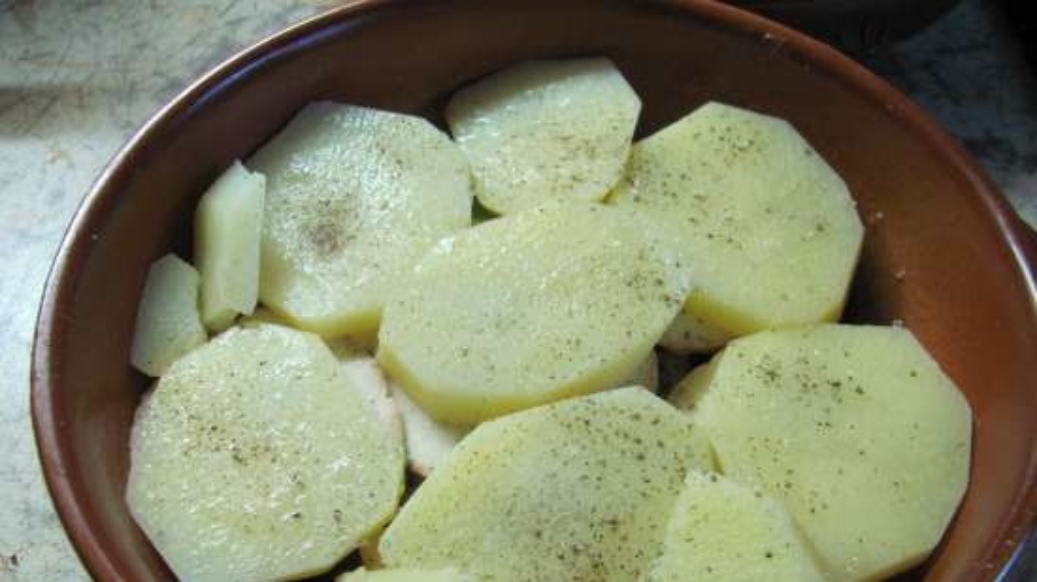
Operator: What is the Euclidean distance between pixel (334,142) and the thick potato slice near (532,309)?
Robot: That's roughly 7.3 centimetres.
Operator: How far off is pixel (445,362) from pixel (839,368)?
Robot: That's roughly 9.1 centimetres.
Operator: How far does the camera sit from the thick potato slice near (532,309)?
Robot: Around 38.2 centimetres.
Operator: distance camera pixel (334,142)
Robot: About 41.7 centimetres from the camera.
